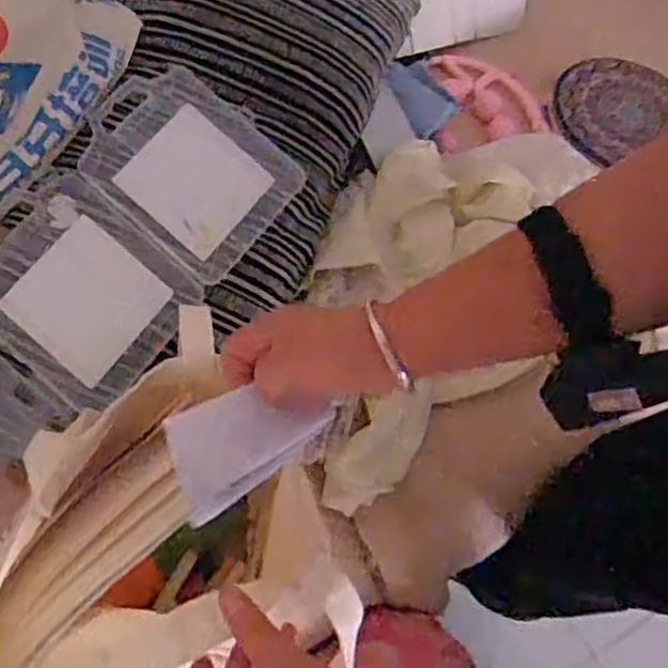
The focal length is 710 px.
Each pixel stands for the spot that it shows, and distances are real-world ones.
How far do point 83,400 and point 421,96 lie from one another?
56.5cm

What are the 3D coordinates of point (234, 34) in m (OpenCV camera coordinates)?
(-0.100, -0.308, 0.681)

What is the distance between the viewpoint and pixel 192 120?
67.1 centimetres

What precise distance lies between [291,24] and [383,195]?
0.230 meters

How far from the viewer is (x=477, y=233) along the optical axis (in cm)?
85.8

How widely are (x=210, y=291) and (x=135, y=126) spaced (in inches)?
7.07

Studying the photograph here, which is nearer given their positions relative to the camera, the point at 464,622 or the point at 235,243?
the point at 235,243

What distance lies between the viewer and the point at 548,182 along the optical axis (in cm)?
93.5

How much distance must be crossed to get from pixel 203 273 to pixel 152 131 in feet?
0.492

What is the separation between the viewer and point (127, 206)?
64.0cm

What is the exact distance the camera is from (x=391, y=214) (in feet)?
2.754

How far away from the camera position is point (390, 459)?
796 millimetres

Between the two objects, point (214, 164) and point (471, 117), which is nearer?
point (214, 164)

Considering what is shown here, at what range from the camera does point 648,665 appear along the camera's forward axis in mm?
1058

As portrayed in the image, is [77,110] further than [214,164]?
No

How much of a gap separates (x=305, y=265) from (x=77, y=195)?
0.246 meters

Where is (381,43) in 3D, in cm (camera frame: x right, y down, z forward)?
(5.4, -33.3, 78.1)

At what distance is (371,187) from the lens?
834 mm

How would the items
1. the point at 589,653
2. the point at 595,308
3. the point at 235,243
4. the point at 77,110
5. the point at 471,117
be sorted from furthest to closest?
the point at 589,653
the point at 471,117
the point at 235,243
the point at 77,110
the point at 595,308

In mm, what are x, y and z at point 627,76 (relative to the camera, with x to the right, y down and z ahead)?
(404, -367, 1018)

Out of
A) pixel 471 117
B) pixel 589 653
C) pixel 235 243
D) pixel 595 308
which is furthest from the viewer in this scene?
pixel 589 653

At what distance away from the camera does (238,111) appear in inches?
26.85

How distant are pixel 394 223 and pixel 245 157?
22.1cm
